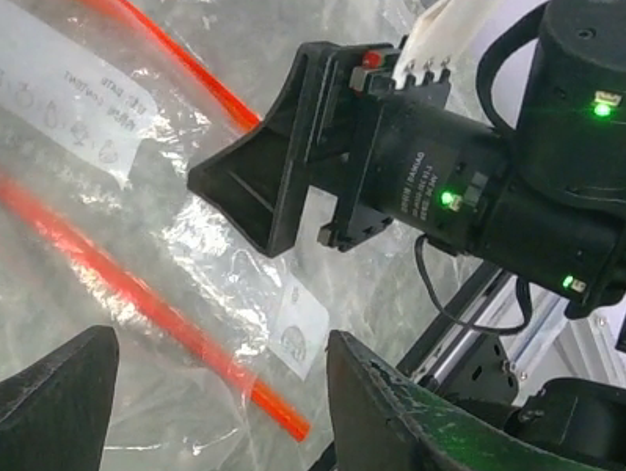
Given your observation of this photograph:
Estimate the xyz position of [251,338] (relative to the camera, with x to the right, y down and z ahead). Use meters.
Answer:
(-0.038, 0.064, 0.377)

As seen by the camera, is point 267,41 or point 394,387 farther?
point 267,41

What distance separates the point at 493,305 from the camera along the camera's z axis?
0.561m

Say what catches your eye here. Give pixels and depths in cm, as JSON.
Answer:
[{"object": "zipper", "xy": [121, 289], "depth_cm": 32.5}]

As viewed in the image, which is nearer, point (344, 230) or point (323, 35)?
point (344, 230)

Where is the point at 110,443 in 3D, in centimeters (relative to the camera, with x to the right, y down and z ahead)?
(-10.8, 11.1, 31.2)

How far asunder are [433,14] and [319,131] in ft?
0.218

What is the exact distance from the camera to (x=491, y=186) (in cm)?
25.8

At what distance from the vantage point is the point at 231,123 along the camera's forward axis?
387 millimetres

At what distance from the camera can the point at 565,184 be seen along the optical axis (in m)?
0.225

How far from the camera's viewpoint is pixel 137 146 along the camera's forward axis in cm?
34.0

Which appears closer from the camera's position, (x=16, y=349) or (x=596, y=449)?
(x=16, y=349)

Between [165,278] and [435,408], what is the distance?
0.265 metres

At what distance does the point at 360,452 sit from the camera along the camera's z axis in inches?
4.18

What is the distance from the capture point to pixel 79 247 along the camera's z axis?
312 mm

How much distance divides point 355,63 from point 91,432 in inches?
7.64

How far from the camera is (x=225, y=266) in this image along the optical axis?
14.61 inches

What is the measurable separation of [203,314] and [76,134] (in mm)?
124
